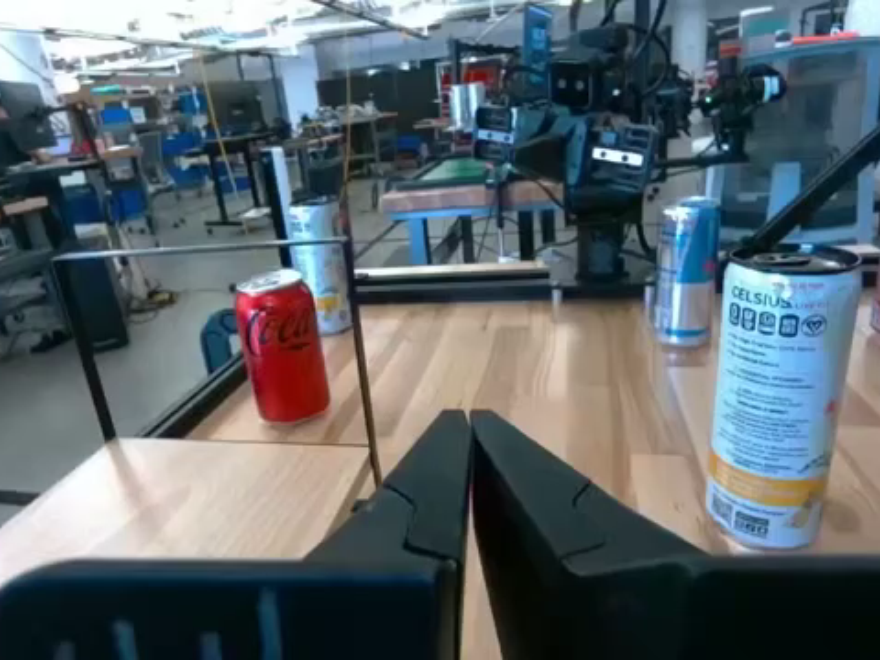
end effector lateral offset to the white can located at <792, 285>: 16 centimeters to the right
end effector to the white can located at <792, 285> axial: 16 centimeters
